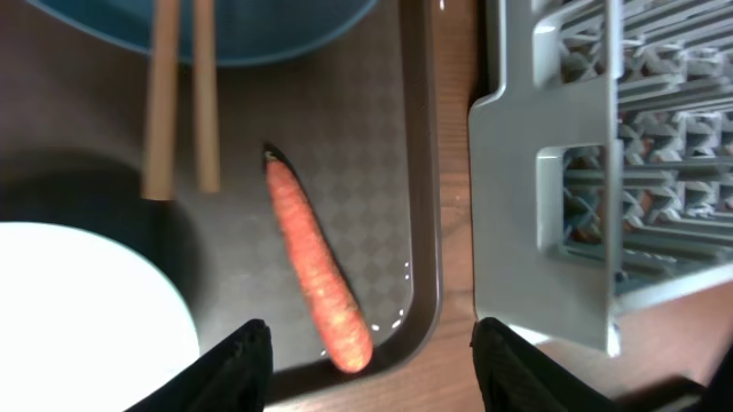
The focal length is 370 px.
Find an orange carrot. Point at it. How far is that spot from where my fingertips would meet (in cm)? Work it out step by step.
Where the fingertips would meet: at (365, 338), depth ≈ 9.5 cm
Orange carrot: at (335, 309), depth ≈ 20.4 cm
Ahead = object depth − fingertip depth = 20.4 − 9.5 = 10.9 cm
Right of the fingertips ≈ -1.8 cm
Down from the fingertips ≈ 2.3 cm
Distance = √(ahead² + right² + down²) = √(10.9² + (-1.8)² + 2.3²) = 11.3 cm
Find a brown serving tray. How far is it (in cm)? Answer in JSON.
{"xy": [335, 104], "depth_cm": 22.3}
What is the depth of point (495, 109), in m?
0.238
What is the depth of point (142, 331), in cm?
18.3
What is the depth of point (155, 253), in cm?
19.1
